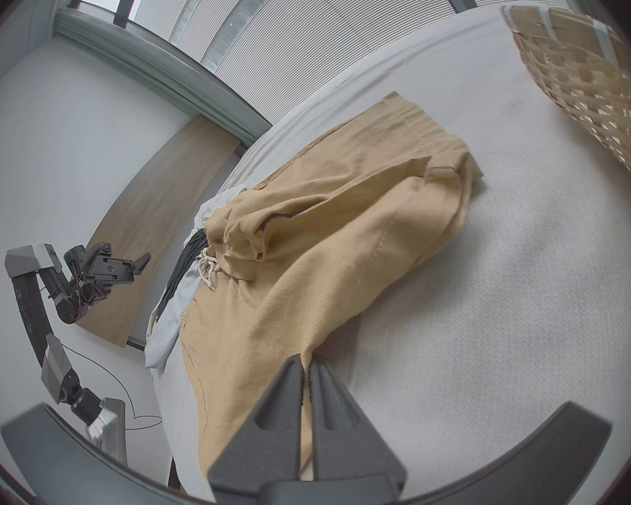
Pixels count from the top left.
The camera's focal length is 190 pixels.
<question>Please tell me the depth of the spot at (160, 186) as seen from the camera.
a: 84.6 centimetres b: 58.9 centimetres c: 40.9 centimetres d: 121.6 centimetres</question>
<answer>a</answer>
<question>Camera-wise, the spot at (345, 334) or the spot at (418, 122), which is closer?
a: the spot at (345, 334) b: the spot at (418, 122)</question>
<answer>a</answer>
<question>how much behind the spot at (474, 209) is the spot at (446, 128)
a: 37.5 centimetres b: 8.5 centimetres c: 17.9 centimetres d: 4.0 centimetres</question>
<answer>d</answer>
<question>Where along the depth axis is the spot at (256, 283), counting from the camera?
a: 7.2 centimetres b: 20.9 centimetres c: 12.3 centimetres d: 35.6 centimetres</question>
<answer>b</answer>
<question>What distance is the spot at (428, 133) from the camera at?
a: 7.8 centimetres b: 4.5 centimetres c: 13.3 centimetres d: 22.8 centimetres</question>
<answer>c</answer>
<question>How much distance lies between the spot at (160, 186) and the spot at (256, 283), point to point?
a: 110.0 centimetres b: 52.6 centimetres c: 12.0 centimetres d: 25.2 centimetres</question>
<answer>a</answer>
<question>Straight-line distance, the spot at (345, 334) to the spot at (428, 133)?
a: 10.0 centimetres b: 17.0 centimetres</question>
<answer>b</answer>
